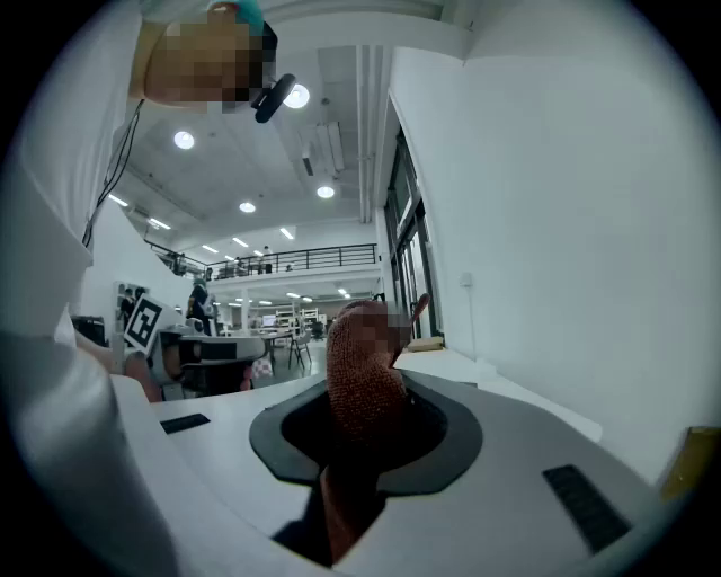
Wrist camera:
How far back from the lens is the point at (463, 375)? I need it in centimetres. 68.8
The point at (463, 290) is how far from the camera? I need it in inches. 41.6
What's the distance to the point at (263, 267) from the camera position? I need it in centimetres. 493.7
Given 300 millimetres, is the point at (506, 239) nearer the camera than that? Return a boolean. false
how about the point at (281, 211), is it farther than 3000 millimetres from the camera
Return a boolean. true
